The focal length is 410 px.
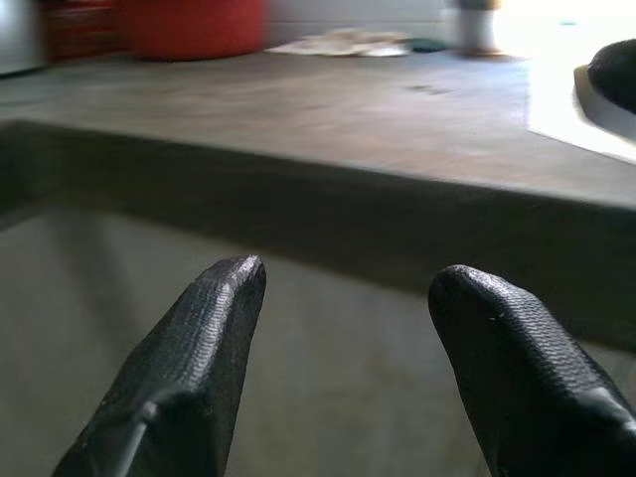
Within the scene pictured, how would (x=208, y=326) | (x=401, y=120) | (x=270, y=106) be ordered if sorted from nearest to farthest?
(x=208, y=326) → (x=401, y=120) → (x=270, y=106)

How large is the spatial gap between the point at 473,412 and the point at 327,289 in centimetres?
22.7

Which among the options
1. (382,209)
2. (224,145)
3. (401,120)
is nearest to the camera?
(382,209)

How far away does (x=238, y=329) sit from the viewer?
77 millimetres

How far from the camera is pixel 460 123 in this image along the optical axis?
0.312 m

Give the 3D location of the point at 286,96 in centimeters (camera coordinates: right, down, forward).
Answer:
(-3.4, -14.3, 40.9)

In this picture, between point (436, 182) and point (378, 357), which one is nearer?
point (436, 182)

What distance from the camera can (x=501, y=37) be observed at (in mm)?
581

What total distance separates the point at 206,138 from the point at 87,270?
10.41 inches

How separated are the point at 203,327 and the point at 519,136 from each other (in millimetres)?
280

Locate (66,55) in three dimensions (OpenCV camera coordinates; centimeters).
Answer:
(-53.6, -38.4, 84.6)

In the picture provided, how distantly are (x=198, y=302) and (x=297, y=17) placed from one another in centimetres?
85.7

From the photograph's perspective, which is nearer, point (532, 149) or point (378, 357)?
point (532, 149)

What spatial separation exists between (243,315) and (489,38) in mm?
634

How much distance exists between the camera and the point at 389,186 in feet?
0.747

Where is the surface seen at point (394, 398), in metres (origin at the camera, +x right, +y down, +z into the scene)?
(0.064, 0.141, 0.349)

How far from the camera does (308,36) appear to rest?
0.804 metres

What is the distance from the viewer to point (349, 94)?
0.410m

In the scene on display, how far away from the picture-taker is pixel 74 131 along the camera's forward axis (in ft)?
1.075

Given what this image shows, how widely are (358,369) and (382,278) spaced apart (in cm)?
12.2

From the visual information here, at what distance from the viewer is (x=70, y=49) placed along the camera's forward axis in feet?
2.773

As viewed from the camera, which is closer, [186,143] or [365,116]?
[186,143]

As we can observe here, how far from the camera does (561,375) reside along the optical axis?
0.059 m
